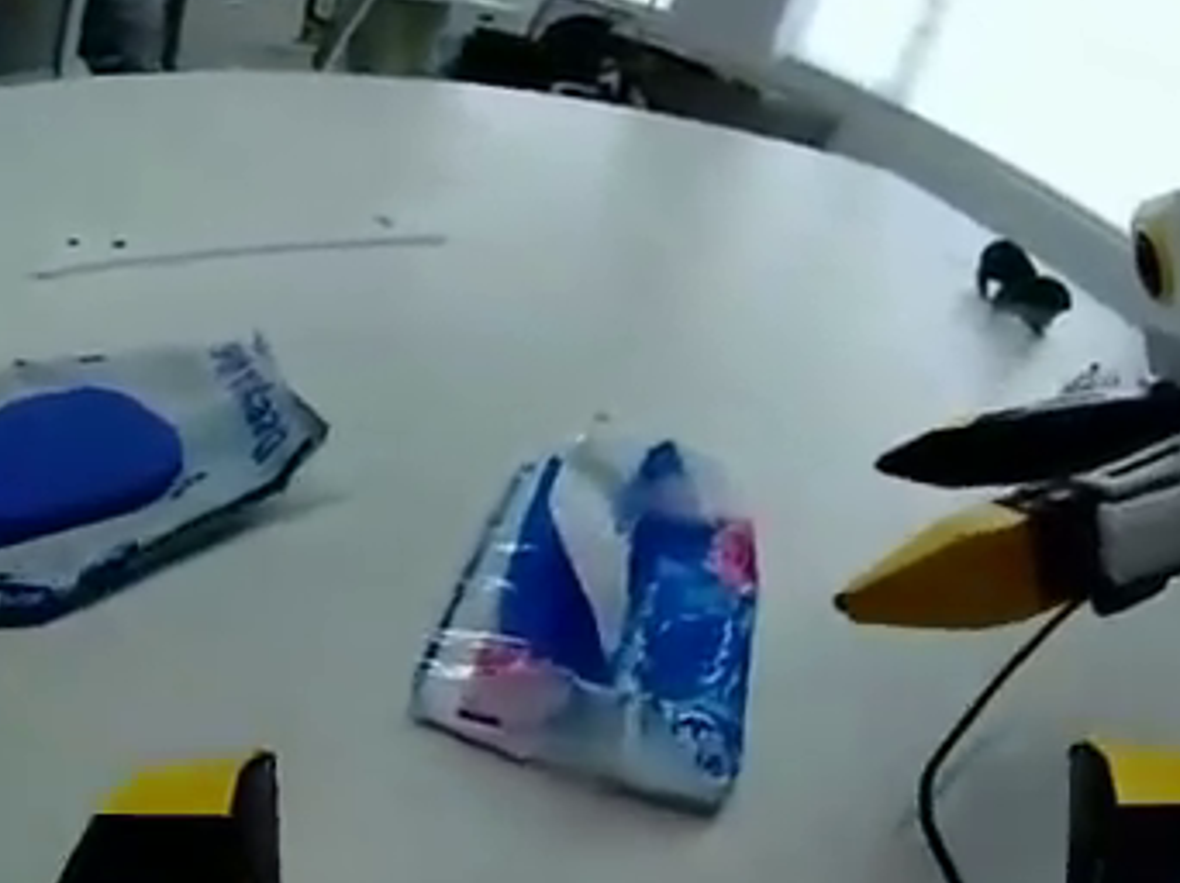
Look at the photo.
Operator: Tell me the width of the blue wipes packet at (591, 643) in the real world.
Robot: 4.2 inches
